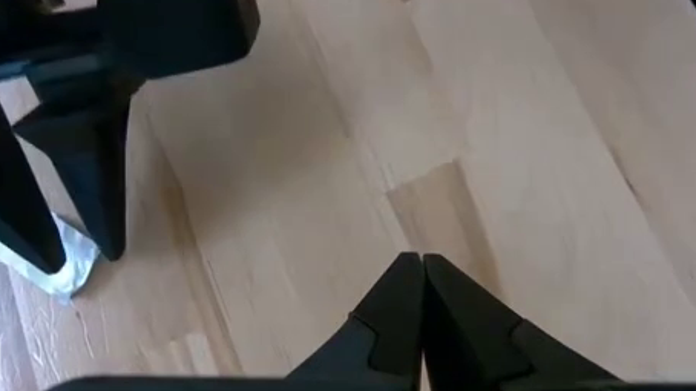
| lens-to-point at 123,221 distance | 21cm |
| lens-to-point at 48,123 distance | 17cm |
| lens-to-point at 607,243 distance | 17cm |
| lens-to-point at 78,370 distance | 23cm |
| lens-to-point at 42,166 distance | 25cm |
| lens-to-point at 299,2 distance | 22cm |
